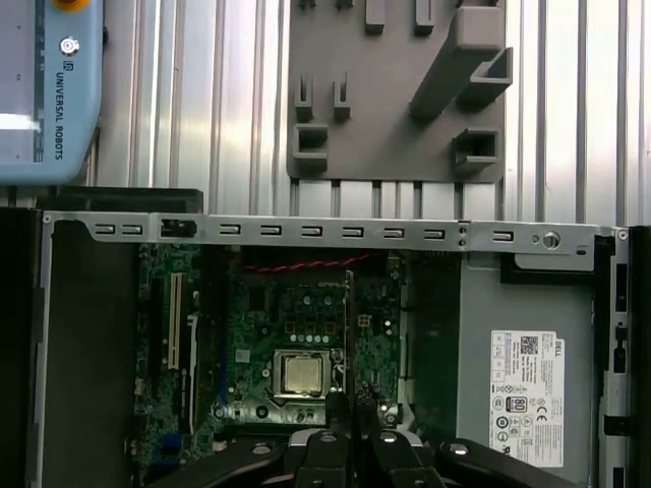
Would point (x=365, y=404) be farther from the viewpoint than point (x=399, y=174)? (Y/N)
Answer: N
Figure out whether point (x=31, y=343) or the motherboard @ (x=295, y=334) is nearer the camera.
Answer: point (x=31, y=343)
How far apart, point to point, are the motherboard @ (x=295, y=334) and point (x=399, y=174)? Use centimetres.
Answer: approx. 17.8 cm
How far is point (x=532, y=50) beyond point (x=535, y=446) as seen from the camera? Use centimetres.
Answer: approx. 16.2 cm
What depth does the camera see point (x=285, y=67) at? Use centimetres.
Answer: approx. 39.1 cm
